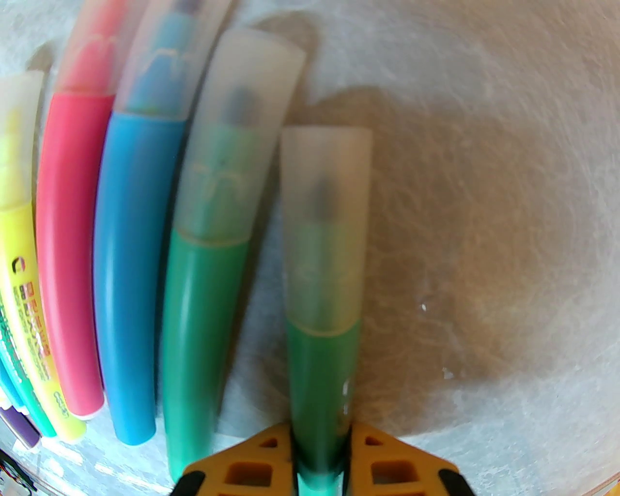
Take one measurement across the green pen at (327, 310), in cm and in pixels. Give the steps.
Physical size ≈ 1.4 cm
Edge pixels: (286, 310), (361, 310)
Apparent size = 361 - 286 = 75 px
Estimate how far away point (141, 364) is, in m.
0.068
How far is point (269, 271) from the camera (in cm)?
6.8
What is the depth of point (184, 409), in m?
0.070
